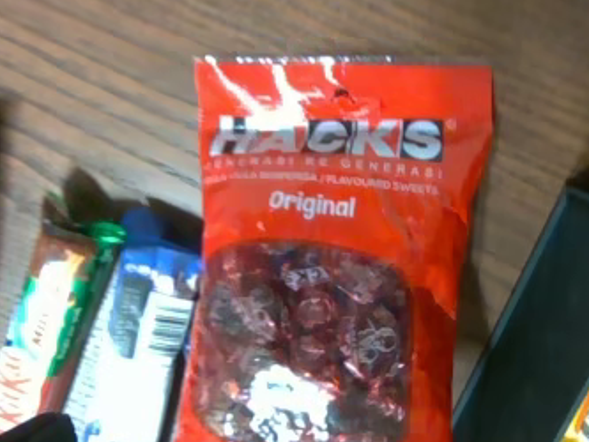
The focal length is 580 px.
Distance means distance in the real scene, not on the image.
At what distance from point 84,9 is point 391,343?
0.574ft

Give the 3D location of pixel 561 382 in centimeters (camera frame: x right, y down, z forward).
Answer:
(8.1, 4.9, 16.5)

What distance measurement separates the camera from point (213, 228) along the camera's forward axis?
0.686ft

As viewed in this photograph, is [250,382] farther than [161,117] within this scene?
No

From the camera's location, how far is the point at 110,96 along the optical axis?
0.24 m

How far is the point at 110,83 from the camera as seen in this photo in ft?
0.79

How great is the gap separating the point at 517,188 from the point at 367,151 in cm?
6.5

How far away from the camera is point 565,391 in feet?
0.53

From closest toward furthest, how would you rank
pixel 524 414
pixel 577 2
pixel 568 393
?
1. pixel 568 393
2. pixel 524 414
3. pixel 577 2

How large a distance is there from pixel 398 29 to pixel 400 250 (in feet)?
0.28

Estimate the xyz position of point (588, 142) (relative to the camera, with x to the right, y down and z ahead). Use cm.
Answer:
(11.2, -3.0, 21.1)

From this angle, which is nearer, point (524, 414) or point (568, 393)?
point (568, 393)

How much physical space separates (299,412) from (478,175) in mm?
106

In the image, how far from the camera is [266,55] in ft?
0.74

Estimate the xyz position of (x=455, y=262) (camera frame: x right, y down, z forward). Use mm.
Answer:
(58, 15, 200)

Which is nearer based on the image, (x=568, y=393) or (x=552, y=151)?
(x=568, y=393)

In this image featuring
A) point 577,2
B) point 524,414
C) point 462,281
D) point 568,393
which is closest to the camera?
point 568,393

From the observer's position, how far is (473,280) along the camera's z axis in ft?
0.75

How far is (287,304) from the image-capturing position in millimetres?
197

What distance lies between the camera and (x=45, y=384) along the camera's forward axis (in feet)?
0.83

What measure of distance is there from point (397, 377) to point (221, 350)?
0.06 m

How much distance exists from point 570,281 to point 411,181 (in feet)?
0.21

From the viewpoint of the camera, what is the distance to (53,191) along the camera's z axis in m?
0.25
